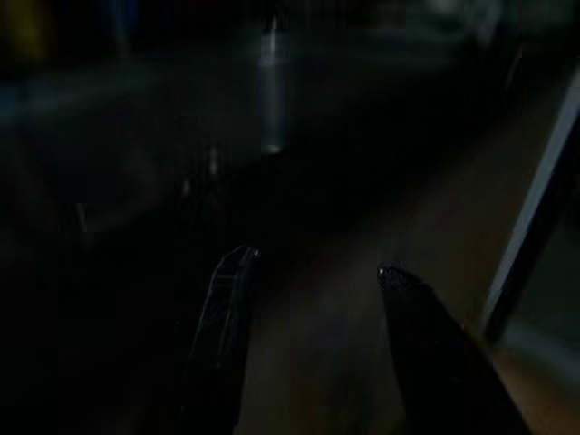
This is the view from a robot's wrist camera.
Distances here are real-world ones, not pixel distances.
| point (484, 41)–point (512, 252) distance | 50.0 centimetres. |
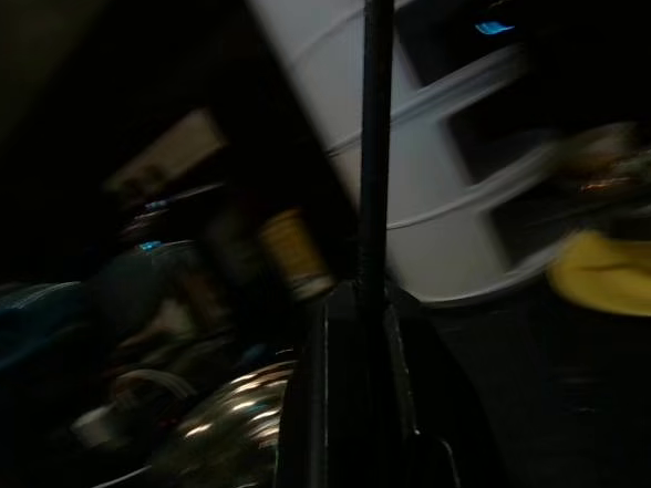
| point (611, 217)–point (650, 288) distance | 6.1 centimetres. |
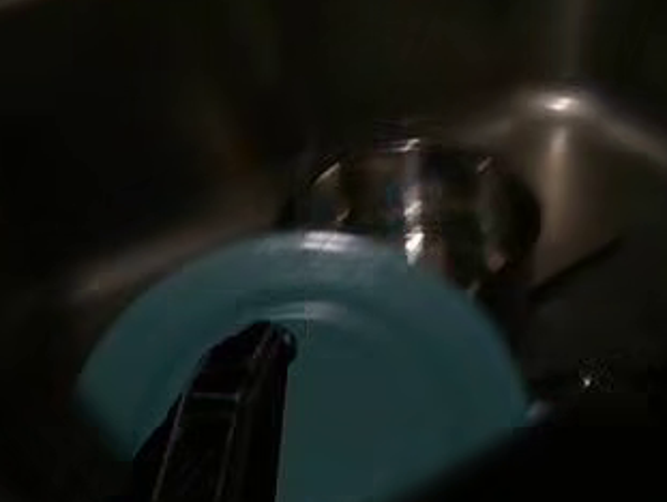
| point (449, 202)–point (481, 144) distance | 12.3 centimetres. |
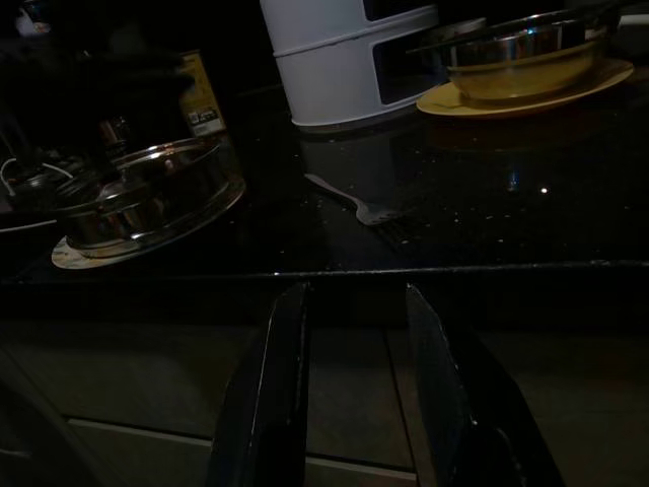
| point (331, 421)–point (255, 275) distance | 18.4 centimetres. |
